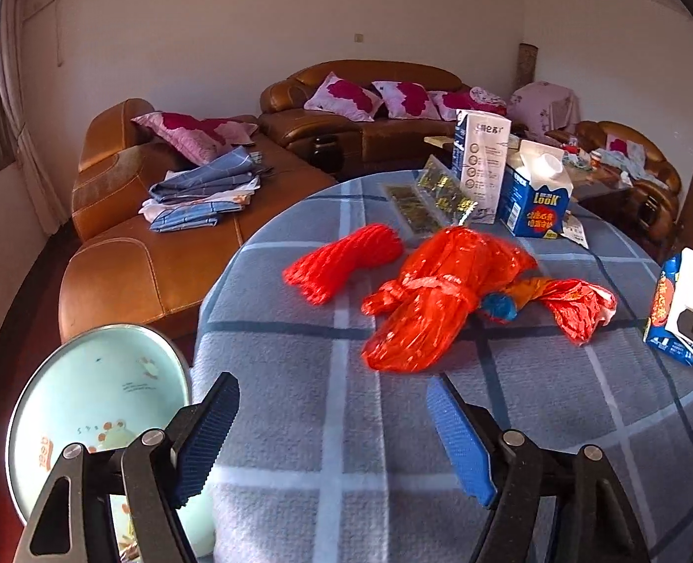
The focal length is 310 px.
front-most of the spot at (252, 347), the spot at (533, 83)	The spot at (252, 347)
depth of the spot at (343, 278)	23 centimeters
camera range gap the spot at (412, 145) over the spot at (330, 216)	153 centimeters
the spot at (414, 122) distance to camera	193 centimeters
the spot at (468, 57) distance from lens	254 centimeters
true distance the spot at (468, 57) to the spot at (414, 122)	176 centimeters
